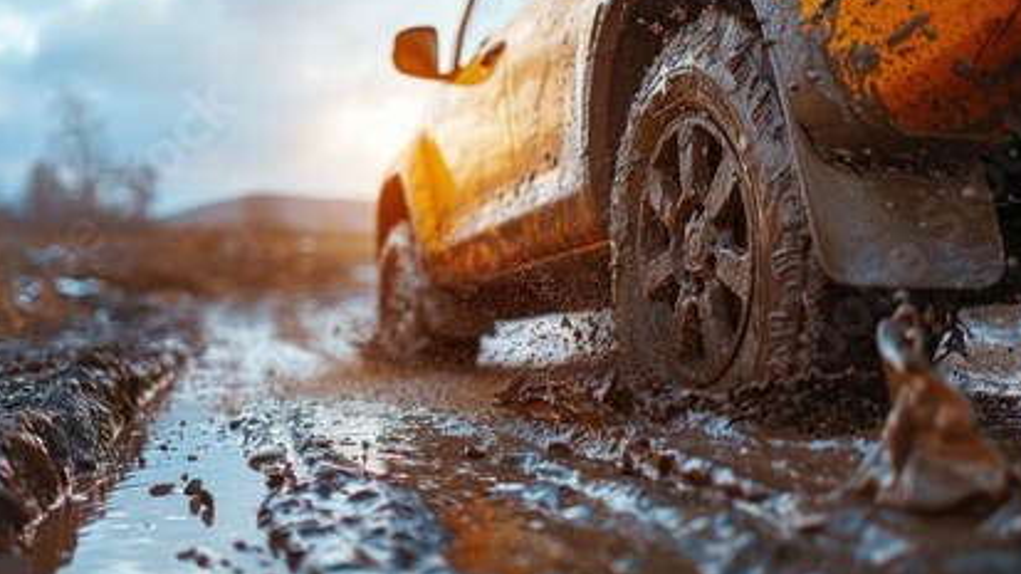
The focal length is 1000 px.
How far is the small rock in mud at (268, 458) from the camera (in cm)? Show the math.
Endpoints: (247, 461), (285, 456)
Actual size ≈ 9.9 cm
Size in pixels = √((285 − 247)² + (461 − 456)²) = 38 px
Distance = focal length × actual size / size in pixels = 1000 × 9.9 / 38 = 260.5 cm
